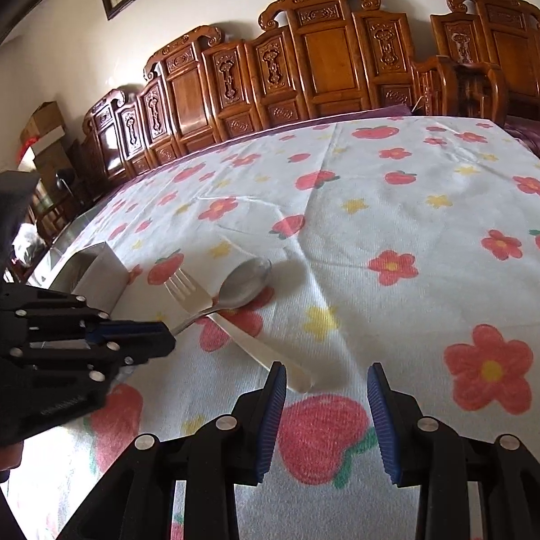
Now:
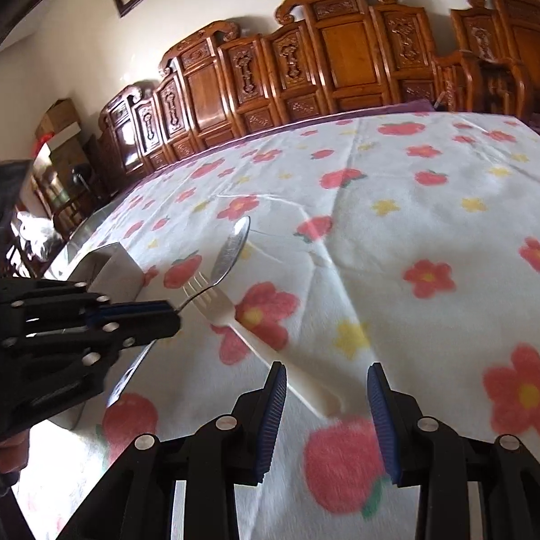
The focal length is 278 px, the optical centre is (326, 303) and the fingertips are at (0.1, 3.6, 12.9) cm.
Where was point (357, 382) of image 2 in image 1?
[327, 360]
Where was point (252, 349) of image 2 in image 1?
[230, 337]
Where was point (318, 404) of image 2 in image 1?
[290, 382]
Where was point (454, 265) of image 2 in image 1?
[417, 256]
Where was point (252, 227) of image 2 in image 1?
[231, 226]
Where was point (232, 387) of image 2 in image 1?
[212, 372]
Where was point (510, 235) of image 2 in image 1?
[474, 227]
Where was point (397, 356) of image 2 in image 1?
[363, 337]
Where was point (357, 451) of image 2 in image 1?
[328, 425]
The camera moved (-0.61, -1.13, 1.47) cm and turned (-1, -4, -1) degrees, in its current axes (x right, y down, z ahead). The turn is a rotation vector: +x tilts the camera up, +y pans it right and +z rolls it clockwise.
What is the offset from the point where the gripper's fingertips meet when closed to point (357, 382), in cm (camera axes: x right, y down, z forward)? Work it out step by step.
Same point in image 1: (327, 360)
Lens distortion: small
Corrected for the turn = (327, 360) rotated by (1, 4, 1) degrees = (345, 355)
Parallax in y = 355 - 382 = -27 px
Pixels from centre = 355 - 303 = 52 px
Depth = (focal length * move down - pixels from centre * move ahead) / parallax = (278 * (-1.13) - 52 * 1.47) / (-27) = (-314.14 - 76.44) / (-27) = -390.58 / (-27) = 14.5 cm
Right of the camera = (x - centre x) * depth / focal length = (357 - 326) * 14.5 / 278 = 1.6 cm
Down from the camera = (y - centre y) * depth / focal length = (382 - 303) * 14.5 / 278 = 4.1 cm
From the fingertips = (right, down, depth) - fingertips = (1.6, 4.1, 14.5) - (0.1, 3.6, 12.9) = (1.5, 0.5, 1.6) cm
Would the fingertips close on that exact spot? maybe
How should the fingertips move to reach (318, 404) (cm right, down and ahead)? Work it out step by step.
Same point in image 1: (290, 382)
Lens distortion: too large to triangulate
Depth by eye ≈ 13.7 cm
Right of the camera ≈ -0.5 cm
Down from the camera ≈ 5.2 cm
From the fingertips = (right, down, depth) - fingertips = (-0.5, 5.2, 13.7) - (0.1, 3.6, 12.9) = (-0.6, 1.6, 0.8) cm
Would the fingertips close on that exact spot? maybe
